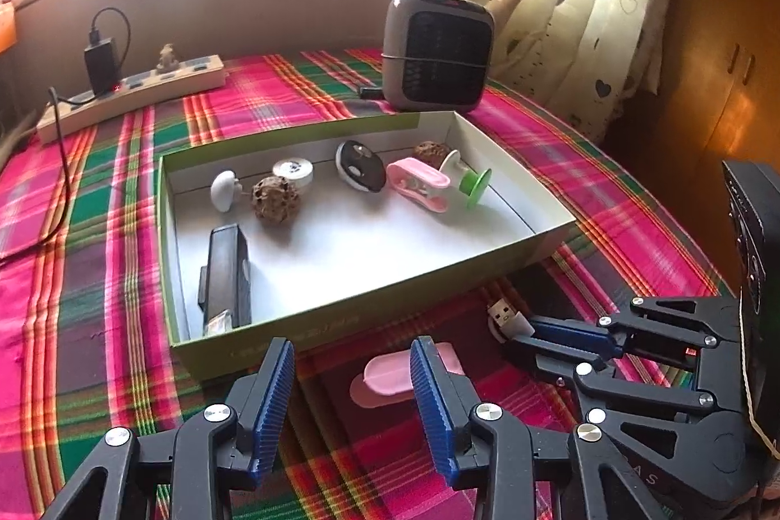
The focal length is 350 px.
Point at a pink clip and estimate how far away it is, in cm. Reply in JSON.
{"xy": [417, 181], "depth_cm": 23.0}
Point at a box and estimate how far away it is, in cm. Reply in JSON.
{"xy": [358, 262], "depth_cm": 20.0}
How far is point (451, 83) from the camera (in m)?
0.317
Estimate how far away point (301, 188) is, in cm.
22.1
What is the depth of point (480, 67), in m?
0.304
